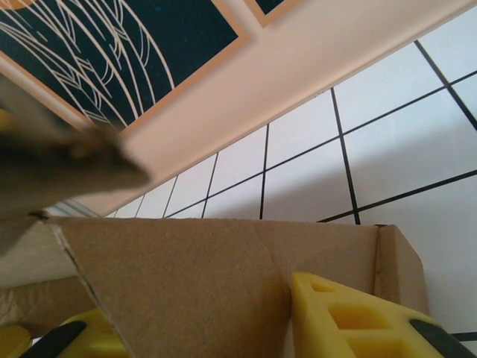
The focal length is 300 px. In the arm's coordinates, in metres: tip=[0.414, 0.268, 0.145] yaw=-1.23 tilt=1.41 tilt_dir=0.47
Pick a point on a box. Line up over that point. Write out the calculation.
Box: at (189, 287)
Spot straight below the gripper: below the image
Gap right in the image: about 0.009 m
Gap up in the image: about -0.016 m (as if seen from straight overhead; perspective puts the point's pixel above the landing spot)
Image right, in the arm's axes = (cos(yaw), sin(yaw)) = (cos(-1.23), sin(-1.23)) = (0.334, -0.942)
Image up, in the arm's axes = (-sin(yaw), cos(yaw)) = (0.942, 0.334)
Move = gap right * image right + gap up * image up = 0.009 * (0.334, -0.942) + (-0.016) * (0.942, 0.334) = (-0.012, -0.014) m
New position = tip + move = (0.414, 0.268) + (-0.012, -0.014) = (0.402, 0.254) m
Length of the move = sqrt((-0.012)^2 + (-0.014)^2) = 0.018 m
Lined up to begin with (within 0.02 m)? 0.018 < 0.02, so yes
